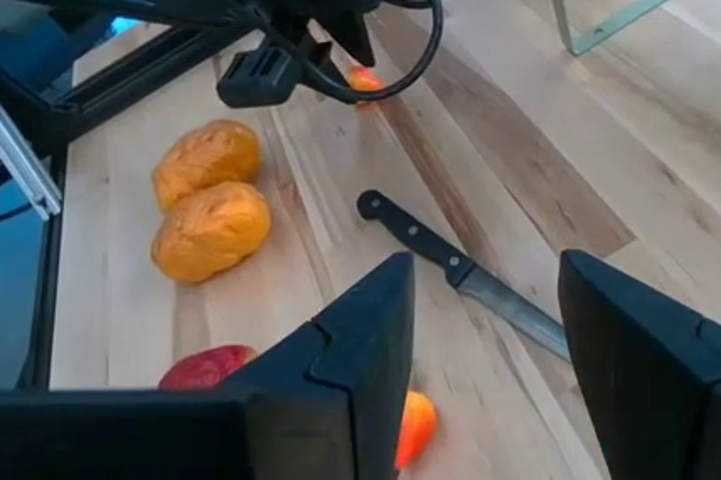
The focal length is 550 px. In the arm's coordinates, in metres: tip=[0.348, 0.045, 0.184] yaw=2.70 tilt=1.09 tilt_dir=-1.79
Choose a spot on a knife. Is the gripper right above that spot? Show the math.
Knife: at (459, 275)
Where the gripper would land: (633, 466)
Error right in the picture ≈ -0.077 m
Error up in the picture ≈ 0.107 m
Picture right, in the arm's axes = (cos(yaw), sin(yaw)) = (cos(2.70), sin(2.70)) = (-0.904, 0.427)
Picture up, in the arm's axes = (-sin(yaw), cos(yaw)) = (-0.427, -0.904)
Move = error right × picture right + error up × picture up = -0.077 × (-0.904, 0.427) + 0.107 × (-0.427, -0.904) = (0.024, -0.130) m
Target = tip + move = (0.348, 0.045) + (0.024, -0.130) = (0.372, -0.085) m
Distance to move = √(0.024² + (-0.130)²) = 0.132 m
Lined up (within 0.02 m)? 0.132 ≥ 0.02, so no
